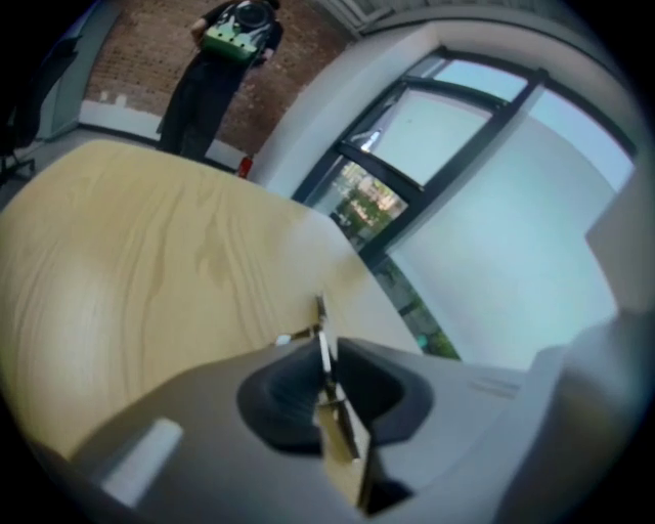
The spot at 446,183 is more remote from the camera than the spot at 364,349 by 0.498 metres.
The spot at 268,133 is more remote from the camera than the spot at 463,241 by 1.090 metres.
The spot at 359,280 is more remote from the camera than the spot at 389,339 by 0.077 metres.
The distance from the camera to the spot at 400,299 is 0.803 metres.
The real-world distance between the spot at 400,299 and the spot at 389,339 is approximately 0.619 metres.
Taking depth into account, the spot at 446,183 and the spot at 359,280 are 0.681 metres apart.
